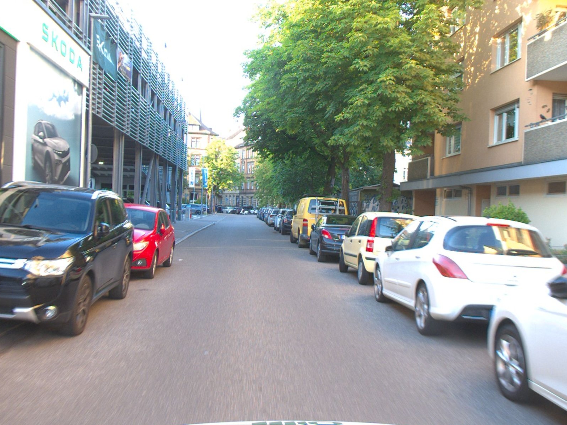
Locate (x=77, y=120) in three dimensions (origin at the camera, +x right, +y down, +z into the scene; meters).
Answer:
(-6.29, -2.66, 17.23)

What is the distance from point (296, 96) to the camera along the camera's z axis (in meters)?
22.7

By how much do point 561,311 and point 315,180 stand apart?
46.5 m

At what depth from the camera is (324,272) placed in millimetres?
14111

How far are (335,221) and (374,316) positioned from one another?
376 inches

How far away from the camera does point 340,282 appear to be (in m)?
12.2

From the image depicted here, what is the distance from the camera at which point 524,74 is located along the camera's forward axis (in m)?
20.2

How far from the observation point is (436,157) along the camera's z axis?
1149 inches

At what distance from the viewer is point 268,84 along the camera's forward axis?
25939 millimetres

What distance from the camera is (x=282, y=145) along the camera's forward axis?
43253mm

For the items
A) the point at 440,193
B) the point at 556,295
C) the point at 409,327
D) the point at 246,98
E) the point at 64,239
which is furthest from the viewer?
the point at 246,98

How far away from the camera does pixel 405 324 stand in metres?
7.88

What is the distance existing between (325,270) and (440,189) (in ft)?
51.9

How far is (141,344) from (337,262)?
1085 centimetres

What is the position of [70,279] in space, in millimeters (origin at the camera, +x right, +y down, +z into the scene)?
(-2322, 703, 6175)

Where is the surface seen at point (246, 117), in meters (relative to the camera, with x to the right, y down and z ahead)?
(-2.48, -6.08, 38.40)

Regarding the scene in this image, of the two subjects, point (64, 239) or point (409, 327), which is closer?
point (64, 239)

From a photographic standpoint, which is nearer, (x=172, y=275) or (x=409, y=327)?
(x=409, y=327)

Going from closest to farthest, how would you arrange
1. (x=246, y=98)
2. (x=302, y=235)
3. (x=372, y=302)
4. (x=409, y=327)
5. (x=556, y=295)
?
(x=556, y=295), (x=409, y=327), (x=372, y=302), (x=302, y=235), (x=246, y=98)

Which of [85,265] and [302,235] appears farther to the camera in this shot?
[302,235]

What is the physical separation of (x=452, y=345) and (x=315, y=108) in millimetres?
17141

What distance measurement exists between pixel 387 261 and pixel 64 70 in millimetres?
11143

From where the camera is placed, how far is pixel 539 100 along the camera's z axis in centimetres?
1922
